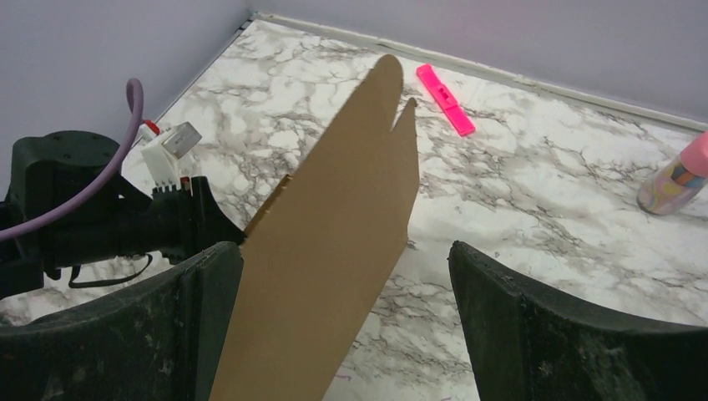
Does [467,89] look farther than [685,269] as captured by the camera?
Yes

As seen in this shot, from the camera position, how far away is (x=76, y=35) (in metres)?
0.57

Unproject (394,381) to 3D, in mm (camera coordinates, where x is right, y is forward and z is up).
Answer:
(44, 418, -207)

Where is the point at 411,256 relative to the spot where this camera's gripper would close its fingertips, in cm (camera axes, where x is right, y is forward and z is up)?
(7.9, 33.7, -5.2)

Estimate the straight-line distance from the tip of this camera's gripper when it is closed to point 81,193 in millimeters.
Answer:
247

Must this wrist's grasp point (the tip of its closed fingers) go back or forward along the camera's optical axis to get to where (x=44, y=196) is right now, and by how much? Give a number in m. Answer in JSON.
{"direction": "forward", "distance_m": 0.126}

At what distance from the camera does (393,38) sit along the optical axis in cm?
68.9

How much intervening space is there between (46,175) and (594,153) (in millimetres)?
626

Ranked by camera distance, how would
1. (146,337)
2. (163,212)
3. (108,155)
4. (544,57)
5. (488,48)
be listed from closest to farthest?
(146,337)
(108,155)
(163,212)
(544,57)
(488,48)

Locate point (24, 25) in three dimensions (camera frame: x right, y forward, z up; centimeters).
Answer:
(-47.5, 51.5, 25.4)

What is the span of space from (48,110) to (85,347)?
69.9cm

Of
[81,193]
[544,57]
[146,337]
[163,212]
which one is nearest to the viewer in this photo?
[146,337]

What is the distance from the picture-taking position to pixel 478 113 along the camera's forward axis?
579mm

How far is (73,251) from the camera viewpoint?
1.013 ft

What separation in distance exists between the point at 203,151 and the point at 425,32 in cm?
44.5

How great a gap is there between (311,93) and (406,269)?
370 mm

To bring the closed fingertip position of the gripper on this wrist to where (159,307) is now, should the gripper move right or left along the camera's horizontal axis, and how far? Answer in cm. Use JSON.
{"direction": "left", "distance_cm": 4.3}

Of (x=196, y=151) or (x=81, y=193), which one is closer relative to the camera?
(x=81, y=193)

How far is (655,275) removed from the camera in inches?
16.82

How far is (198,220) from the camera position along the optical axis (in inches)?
15.15

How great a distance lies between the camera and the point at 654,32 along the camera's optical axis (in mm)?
458

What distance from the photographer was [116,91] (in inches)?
25.71

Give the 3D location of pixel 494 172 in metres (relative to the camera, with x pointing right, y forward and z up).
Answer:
(0.201, 0.525, 0.044)

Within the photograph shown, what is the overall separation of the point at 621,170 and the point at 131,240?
0.61m

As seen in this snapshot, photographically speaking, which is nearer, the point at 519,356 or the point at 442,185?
the point at 519,356

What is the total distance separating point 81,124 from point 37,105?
6.8 cm

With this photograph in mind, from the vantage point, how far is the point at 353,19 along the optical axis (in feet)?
2.31
